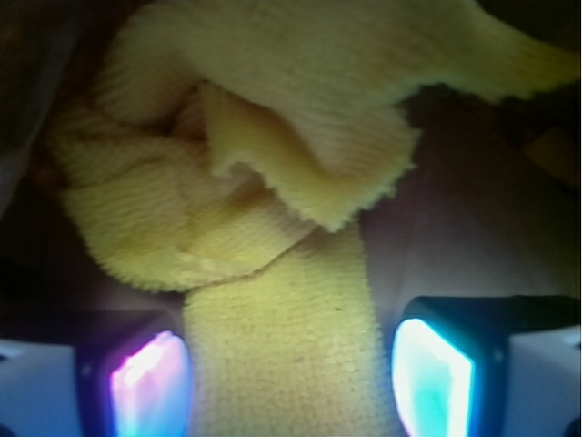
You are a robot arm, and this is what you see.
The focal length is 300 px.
Q1. depth from camera for the surface at (245, 75)
[cm] No need to be exact.
A1. 6

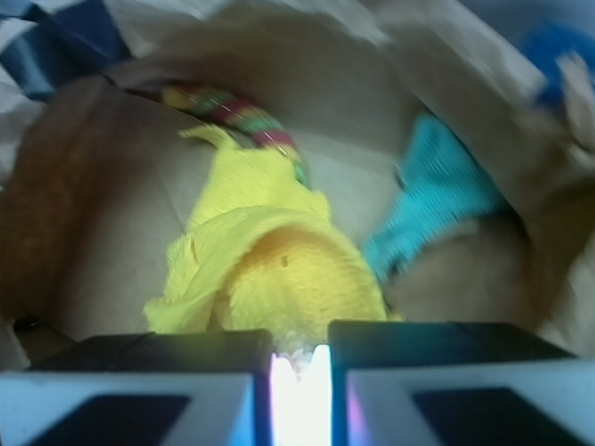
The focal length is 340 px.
Q2. depth from camera for the surface at (363, 225)
[cm] No need to be exact.
A2. 19

